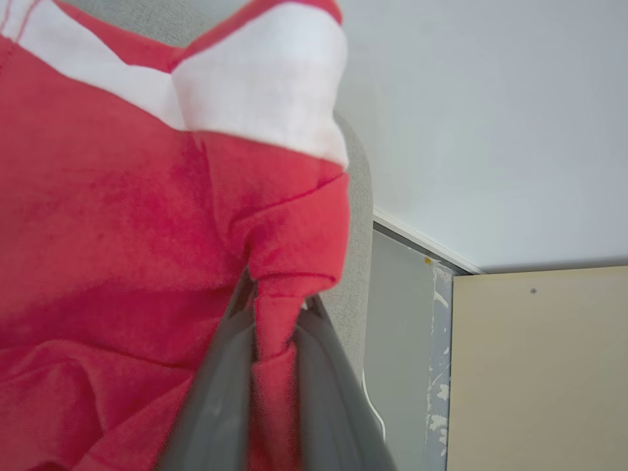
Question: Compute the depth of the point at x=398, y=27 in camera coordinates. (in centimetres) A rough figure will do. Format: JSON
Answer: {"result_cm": 31}

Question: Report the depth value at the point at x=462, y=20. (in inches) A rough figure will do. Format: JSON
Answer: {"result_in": 12}

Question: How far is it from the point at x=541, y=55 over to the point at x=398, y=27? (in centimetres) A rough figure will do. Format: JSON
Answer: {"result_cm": 14}

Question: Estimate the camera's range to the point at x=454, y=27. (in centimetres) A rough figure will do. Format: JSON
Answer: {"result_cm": 31}

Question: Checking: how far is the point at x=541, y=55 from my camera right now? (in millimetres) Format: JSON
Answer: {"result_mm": 322}

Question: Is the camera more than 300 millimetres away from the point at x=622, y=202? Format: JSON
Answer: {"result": true}

